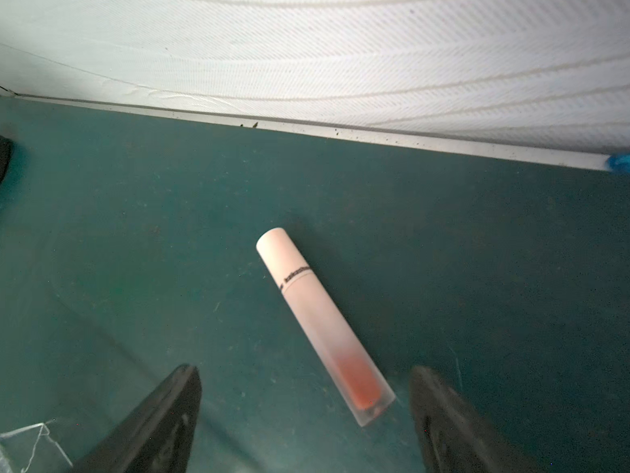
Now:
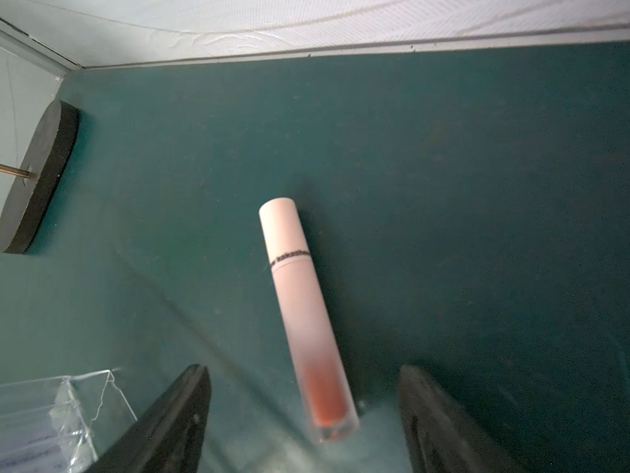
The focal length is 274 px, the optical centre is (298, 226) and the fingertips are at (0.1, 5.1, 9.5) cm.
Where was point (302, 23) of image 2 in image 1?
[250, 99]
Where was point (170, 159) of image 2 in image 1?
[122, 204]
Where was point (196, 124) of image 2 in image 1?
[150, 173]
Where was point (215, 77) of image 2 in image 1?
[171, 131]
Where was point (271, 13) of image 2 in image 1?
[225, 87]
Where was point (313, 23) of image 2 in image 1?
[260, 100]
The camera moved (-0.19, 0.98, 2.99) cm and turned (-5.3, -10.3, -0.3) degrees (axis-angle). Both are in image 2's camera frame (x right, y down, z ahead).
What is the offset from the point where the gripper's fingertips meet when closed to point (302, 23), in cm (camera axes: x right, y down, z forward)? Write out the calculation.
Same point in image 1: (250, 99)
Lens distortion: small
With the camera's turn undone = (250, 99) rotated by (5.3, 10.3, 0.3) degrees = (299, 69)
Disparity in y = 69 − 23 = 46 px
Pixels from centre = 69 − 226 = -157 px
Depth = (focal length × move down − pixels from centre × move ahead) / disparity = (274 × 0.98 − (-157) × 2.99) / 46 = (268.52 − (-469.43)) / 46 = 737.95 / 46 = 16.0 cm
Right of the camera ≈ 0.2 cm
Down from the camera ≈ -11.1 cm
From the fingertips = (right, down, depth) − fingertips = (0.2, -11.1, 16.0) − (0.1, 5.1, 9.5) = (0.1, -16.2, 6.5) cm
If I closed now, would that point be between the fingertips? no
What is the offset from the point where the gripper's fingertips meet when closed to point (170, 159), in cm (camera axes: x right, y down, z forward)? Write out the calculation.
Same point in image 1: (122, 204)
Lens distortion: small, but non-square pixels can throw off triangulation
Depth by eye ≈ 22.7 cm
Right of the camera ≈ -10.6 cm
Down from the camera ≈ -5.2 cm
From the fingertips = (right, down, depth) − fingertips = (-10.6, -5.2, 22.7) − (0.1, 5.1, 9.5) = (-10.7, -10.3, 13.2) cm
If I closed now, would that point be between the fingertips? no
